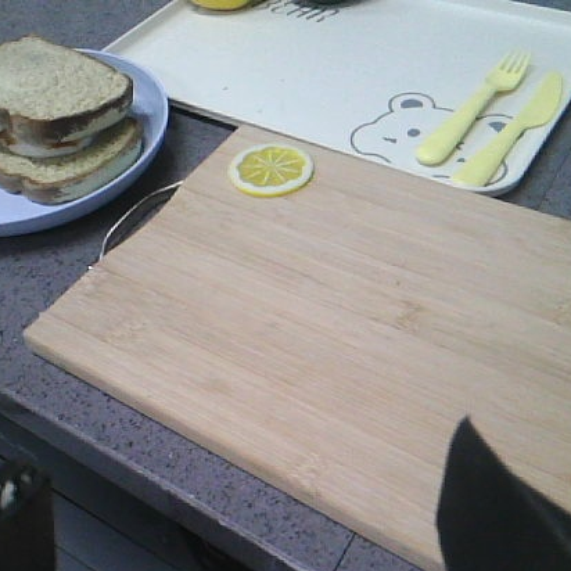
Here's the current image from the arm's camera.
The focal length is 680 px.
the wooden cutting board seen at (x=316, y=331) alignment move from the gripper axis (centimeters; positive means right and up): [4, -7]
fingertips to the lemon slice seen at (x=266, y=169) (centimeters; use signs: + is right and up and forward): [2, 0, 38]
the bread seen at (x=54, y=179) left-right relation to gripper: left
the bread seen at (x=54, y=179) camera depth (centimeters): 48
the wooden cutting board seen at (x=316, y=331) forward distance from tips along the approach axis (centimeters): 26
